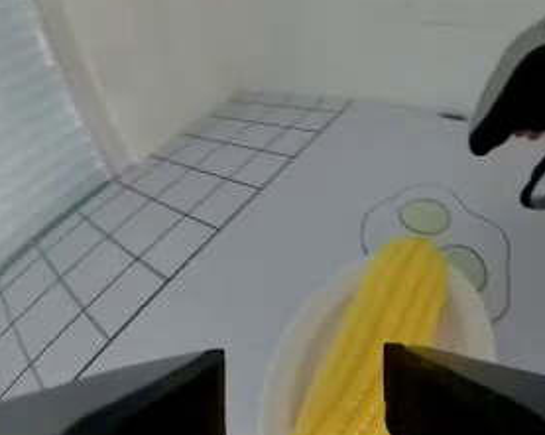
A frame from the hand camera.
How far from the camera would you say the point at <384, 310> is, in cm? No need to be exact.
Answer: Looks like 14 cm.
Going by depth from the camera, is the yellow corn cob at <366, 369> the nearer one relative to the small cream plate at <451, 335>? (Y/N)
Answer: Y
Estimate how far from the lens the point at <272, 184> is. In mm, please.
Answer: I'd say 320 mm.
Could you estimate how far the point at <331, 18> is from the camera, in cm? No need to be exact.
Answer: Somewhere near 38 cm.
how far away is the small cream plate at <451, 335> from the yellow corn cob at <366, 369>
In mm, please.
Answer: Straight line: 73 mm.
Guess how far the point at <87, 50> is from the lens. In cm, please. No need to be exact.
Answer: Somewhere near 32 cm.
